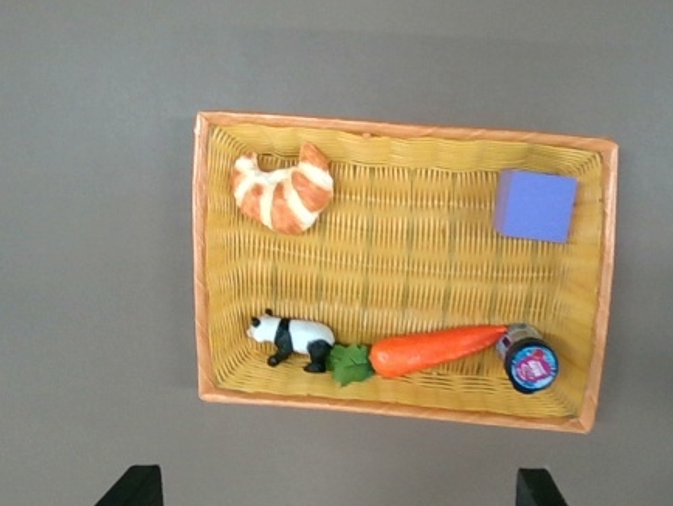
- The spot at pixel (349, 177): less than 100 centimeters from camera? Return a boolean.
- True
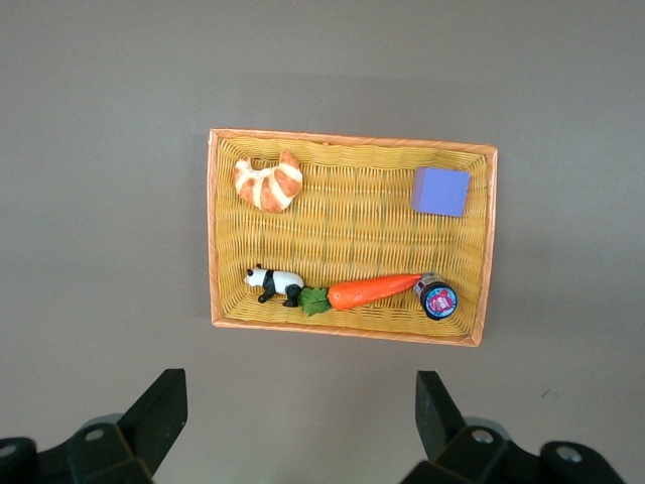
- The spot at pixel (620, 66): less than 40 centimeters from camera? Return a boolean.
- False
